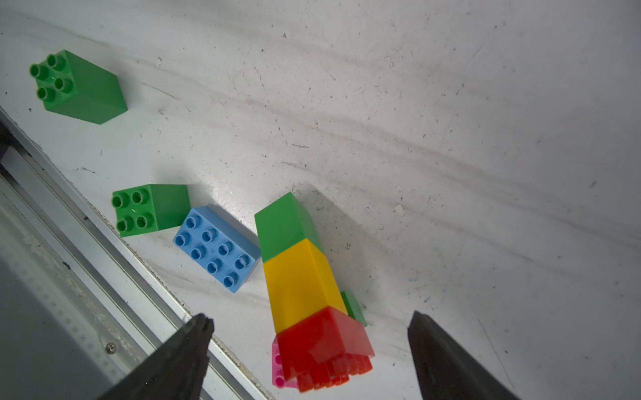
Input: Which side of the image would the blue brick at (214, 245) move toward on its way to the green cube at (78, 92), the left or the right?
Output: left
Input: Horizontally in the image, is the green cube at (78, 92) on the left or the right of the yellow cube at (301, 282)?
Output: left
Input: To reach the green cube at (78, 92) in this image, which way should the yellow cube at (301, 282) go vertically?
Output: up
